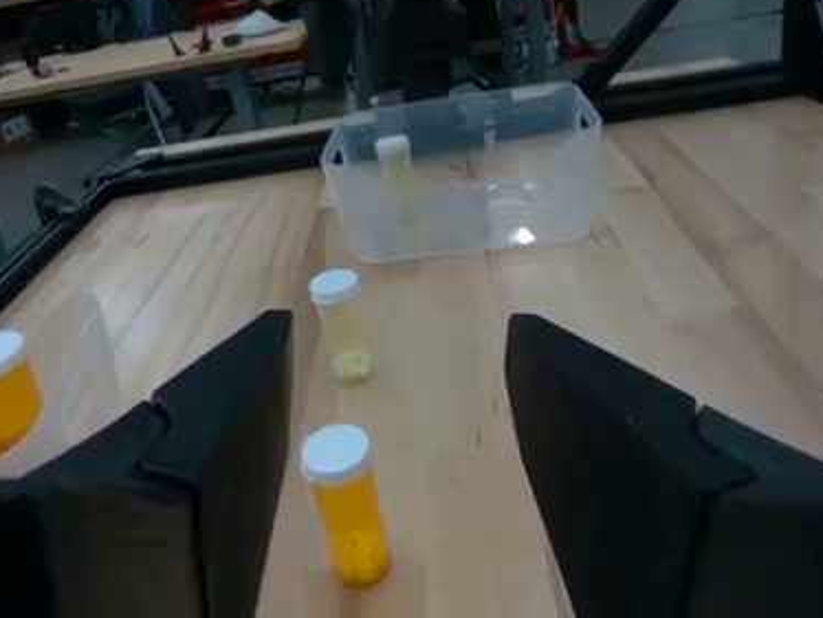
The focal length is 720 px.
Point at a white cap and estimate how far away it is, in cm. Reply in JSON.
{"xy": [335, 456], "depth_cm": 26.1}
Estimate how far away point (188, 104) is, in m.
3.349
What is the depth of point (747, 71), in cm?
72.2
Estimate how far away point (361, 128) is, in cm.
56.1
